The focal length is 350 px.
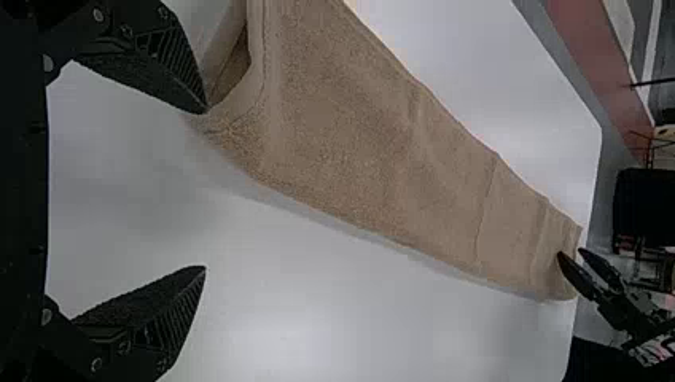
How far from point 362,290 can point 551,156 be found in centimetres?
50.9

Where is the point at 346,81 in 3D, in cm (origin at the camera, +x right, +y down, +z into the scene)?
(0.8, -9.4, 30.2)

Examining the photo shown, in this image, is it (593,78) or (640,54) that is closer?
(593,78)

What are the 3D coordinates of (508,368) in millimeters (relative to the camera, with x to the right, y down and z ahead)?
(288, 302, 576)

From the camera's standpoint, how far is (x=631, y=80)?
14.400ft

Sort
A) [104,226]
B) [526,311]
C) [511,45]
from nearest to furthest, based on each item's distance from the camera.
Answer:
[104,226], [511,45], [526,311]

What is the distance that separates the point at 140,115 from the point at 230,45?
0.254ft

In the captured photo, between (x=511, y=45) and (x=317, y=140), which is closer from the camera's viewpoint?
(x=317, y=140)

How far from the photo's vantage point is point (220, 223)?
246 mm

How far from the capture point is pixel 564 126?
676 mm

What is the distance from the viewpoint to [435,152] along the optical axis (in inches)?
15.38

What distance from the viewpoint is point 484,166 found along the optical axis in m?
0.465

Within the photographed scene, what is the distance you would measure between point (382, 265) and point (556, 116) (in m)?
0.512

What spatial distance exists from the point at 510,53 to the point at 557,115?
0.734 ft

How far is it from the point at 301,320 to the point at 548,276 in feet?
1.795

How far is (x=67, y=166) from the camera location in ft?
0.617

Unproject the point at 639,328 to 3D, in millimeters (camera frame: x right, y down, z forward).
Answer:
(551, 255, 625)

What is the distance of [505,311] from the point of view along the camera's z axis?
0.556 metres

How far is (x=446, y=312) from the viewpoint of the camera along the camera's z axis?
0.443 meters

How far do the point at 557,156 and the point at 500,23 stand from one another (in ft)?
1.029

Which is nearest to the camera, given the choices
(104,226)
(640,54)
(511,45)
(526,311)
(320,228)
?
(104,226)

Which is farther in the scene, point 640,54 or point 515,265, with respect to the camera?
point 640,54

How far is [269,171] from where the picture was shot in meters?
0.261
